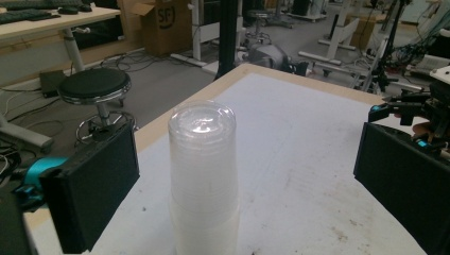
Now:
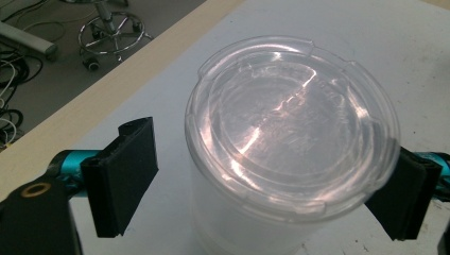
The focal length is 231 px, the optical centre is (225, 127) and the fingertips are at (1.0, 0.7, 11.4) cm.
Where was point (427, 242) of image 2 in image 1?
[347, 249]
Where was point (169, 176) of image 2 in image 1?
[154, 214]
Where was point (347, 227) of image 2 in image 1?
[289, 242]
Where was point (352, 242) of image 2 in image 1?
[293, 252]
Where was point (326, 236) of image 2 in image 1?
[273, 249]
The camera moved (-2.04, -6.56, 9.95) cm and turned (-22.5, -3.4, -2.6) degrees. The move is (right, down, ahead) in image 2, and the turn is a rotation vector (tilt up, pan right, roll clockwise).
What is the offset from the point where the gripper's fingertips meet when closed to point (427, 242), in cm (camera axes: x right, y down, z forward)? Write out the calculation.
Match in image 1: (347, 249)
Lens distortion: small
With the camera's turn undone = (347, 249) rotated by (22.5, 3.4, 2.6) degrees = (346, 156)
Shift in y = 156 − 242 = -86 px
Pixels from centre = 156 − 127 = 29 px
Depth = (focal length × move down − pixels from centre × move ahead) / shift = (231 × (-6.56) − 29 × 9.95) / (-86) = (-1515.36 − 288.55) / (-86) = -1803.91 / (-86) = 21.0 cm
Right of the camera = (x − centre x) × depth / focal length = (427 − 225) × 21.0 / 231 = 18.4 cm
Down from the camera = (y − centre y) × depth / focal length = (242 − 127) × 21.0 / 231 = 10.5 cm
Offset = (right, down, depth) − fingertips = (18.4, 10.5, 21.0) − (1.0, 0.7, 11.4) = (17.4, 9.8, 9.6) cm
Between the fingers? no
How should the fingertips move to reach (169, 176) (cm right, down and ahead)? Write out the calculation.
Match in image 1: (154, 214)
Lens distortion: small
With the camera's turn undone = (154, 214) rotated by (22.5, 3.4, 2.6) degrees = (171, 116)
Shift in y = 116 − 176 = -60 px
Pixels from centre = 116 − 127 = -11 px
Depth = (focal length × move down − pixels from centre × move ahead) / shift = (231 × (-6.56) − (-11) × 9.95) / (-60) = (-1515.36 − (-109.45)) / (-60) = -1405.91 / (-60) = 23.4 cm
Right of the camera = (x − centre x) × depth / focal length = (169 − 225) × 23.4 / 231 = -5.7 cm
Down from the camera = (y − centre y) × depth / focal length = (176 − 127) × 23.4 / 231 = 5.0 cm
Offset = (right, down, depth) − fingertips = (-5.7, 5.0, 23.4) − (1.0, 0.7, 11.4) = (-6.7, 4.3, 12.0) cm
Between the fingers? no
